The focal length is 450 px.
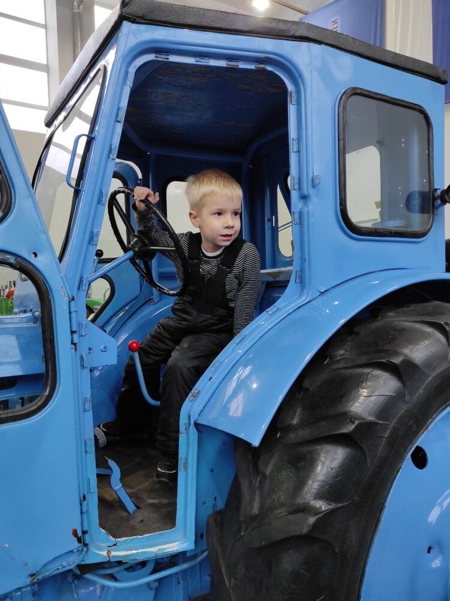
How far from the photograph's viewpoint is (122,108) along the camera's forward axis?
1.23 m

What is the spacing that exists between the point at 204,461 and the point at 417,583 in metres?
0.64

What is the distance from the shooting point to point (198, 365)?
5.28 feet

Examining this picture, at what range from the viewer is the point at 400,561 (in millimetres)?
1164

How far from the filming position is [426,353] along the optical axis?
115cm

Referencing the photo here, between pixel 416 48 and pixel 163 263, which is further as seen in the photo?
pixel 416 48

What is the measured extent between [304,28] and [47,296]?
103cm

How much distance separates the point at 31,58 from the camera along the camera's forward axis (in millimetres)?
8750

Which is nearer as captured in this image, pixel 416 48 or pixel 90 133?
pixel 90 133

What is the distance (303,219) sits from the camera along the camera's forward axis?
132 cm

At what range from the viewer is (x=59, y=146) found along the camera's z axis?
1629 mm

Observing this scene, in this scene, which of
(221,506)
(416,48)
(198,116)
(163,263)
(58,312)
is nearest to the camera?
(58,312)

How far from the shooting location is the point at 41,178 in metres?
1.79

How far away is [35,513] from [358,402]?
2.63 ft

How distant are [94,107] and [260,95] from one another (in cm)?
77

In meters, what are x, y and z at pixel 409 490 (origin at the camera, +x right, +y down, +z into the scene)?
(0.49, 0.50, 1.19)

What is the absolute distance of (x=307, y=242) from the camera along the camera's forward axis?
4.31 feet

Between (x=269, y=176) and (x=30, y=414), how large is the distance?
78.3 inches

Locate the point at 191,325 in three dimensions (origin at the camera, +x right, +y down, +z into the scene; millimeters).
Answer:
(-130, 99, 1762)

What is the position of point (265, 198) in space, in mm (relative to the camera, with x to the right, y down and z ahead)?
(237, -600, 2666)

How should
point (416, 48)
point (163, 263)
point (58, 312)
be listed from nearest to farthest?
point (58, 312), point (163, 263), point (416, 48)

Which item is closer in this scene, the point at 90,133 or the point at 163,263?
the point at 90,133

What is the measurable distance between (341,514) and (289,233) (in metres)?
2.07
